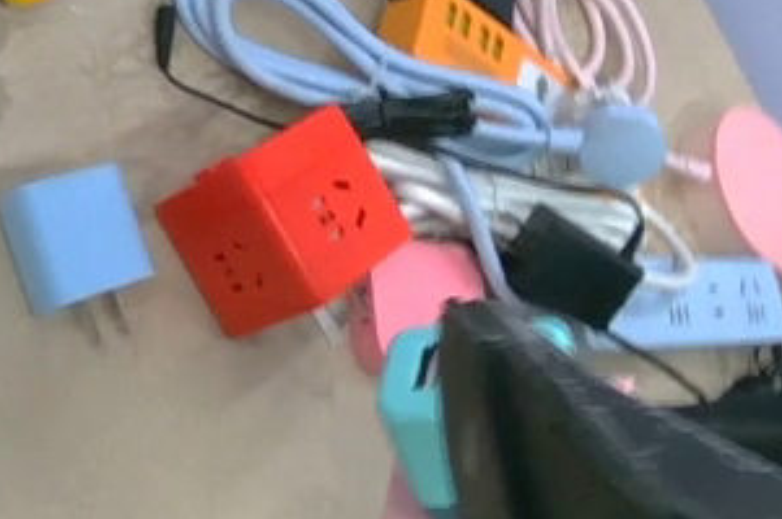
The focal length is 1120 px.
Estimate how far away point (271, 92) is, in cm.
45.3
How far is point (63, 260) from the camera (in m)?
0.362
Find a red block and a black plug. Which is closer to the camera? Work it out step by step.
Red block: pixel (284, 224), depth ~ 37.9 cm
Black plug: pixel (575, 276), depth ~ 47.1 cm
Depths: 37.9 < 47.1
Closer: red block
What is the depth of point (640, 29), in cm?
63.1
